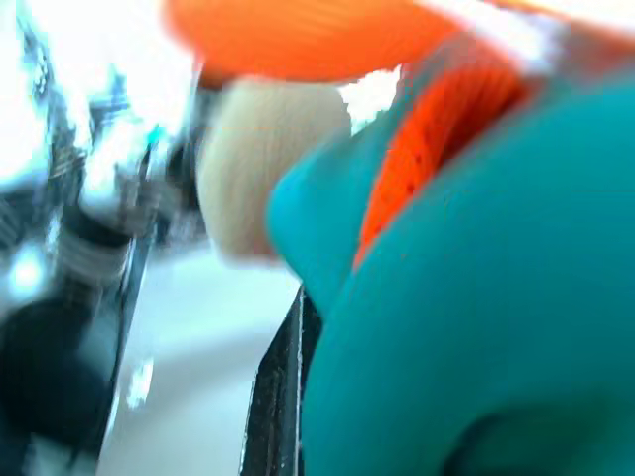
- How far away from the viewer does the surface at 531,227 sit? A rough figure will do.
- It's roughly 0.04 m from the lens.
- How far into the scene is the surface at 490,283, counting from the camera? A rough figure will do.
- About 0.05 m.
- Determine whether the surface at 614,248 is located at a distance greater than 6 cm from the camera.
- No
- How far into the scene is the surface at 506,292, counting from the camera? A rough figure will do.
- Close to 0.05 m.
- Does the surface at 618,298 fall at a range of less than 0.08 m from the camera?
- Yes
